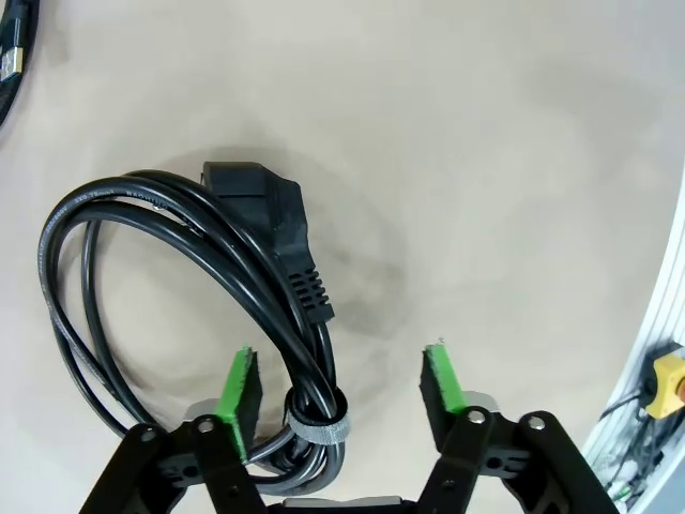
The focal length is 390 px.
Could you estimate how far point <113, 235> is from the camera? Maybe 15 cm.
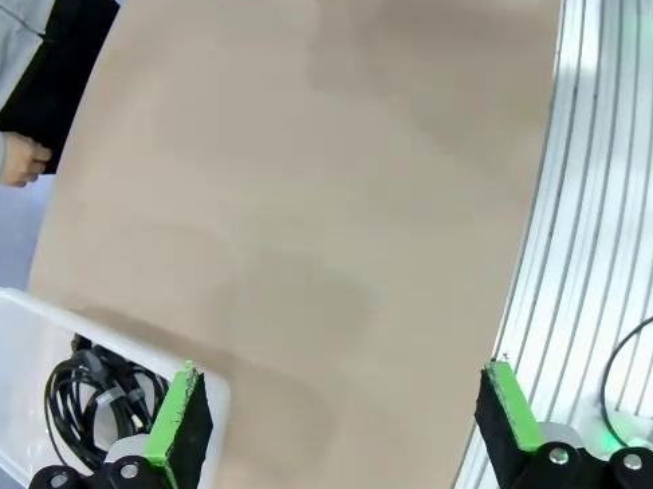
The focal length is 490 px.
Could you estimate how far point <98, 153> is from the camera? Maybe 59 cm.
